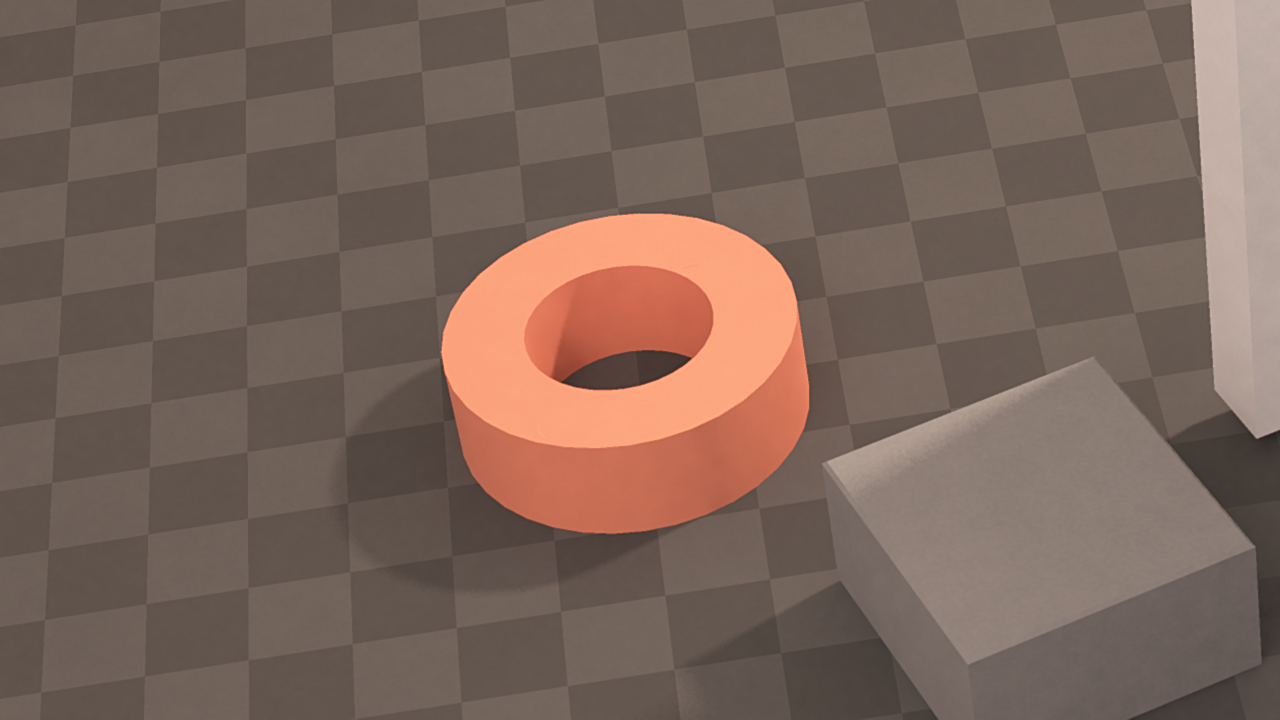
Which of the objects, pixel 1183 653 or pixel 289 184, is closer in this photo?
pixel 1183 653

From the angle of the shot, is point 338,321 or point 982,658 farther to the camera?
point 338,321

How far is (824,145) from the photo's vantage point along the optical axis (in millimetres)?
727

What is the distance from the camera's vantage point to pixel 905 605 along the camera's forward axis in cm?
60.7

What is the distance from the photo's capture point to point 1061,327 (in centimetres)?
67.9

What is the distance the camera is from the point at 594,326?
0.685 m

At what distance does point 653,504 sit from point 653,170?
0.096 m

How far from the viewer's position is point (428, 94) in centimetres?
75.5

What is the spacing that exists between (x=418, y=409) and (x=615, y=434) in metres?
0.053

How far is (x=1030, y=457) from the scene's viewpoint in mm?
617

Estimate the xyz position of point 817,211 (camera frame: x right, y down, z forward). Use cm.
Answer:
(3.2, -2.6, 71.2)

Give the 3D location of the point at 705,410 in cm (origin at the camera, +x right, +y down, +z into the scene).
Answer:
(1.1, 0.8, 64.7)

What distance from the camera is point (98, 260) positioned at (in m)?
0.731

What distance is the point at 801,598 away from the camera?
2.094ft

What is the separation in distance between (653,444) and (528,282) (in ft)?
0.159

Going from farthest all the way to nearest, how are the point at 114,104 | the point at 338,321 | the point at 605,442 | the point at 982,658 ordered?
1. the point at 114,104
2. the point at 338,321
3. the point at 605,442
4. the point at 982,658

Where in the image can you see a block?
(1044,557)

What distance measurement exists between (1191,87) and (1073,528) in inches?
5.76
